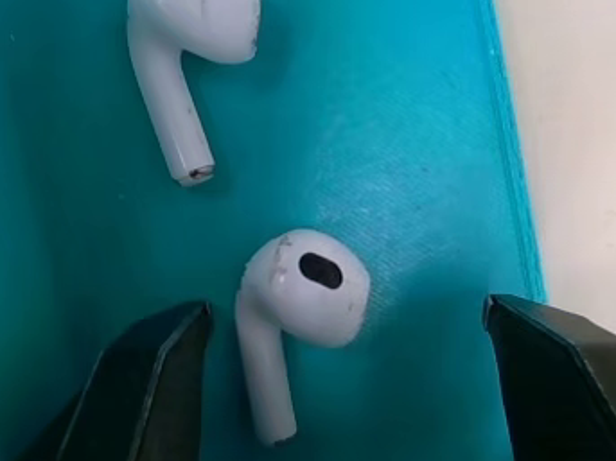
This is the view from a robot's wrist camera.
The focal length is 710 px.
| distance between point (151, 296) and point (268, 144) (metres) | 0.028 |
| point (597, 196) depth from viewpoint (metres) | 0.115 |
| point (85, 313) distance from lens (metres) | 0.100 |
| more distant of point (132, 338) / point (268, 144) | point (268, 144) |
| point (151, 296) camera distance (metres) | 0.103 |
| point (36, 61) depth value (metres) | 0.097 |
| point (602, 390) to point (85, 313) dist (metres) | 0.068 |
